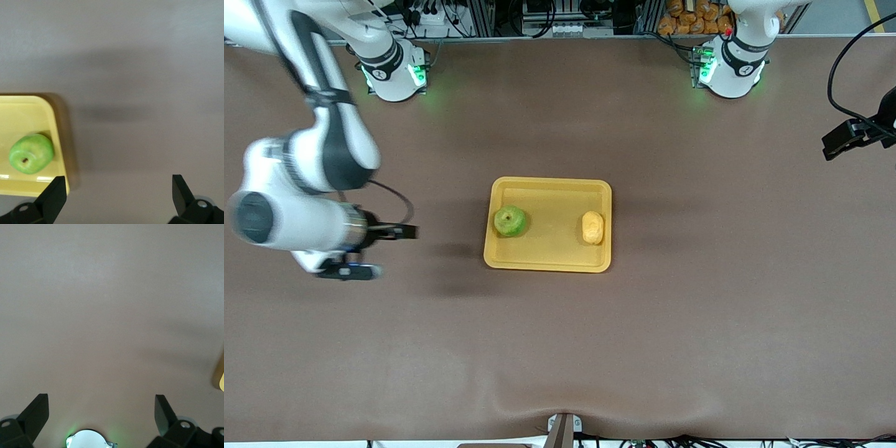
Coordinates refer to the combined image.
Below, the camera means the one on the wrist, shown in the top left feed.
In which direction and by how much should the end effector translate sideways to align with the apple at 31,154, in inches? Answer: 7.2 in left or so.
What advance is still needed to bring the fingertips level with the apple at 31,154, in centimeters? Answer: 18.3 cm from the fingertips.
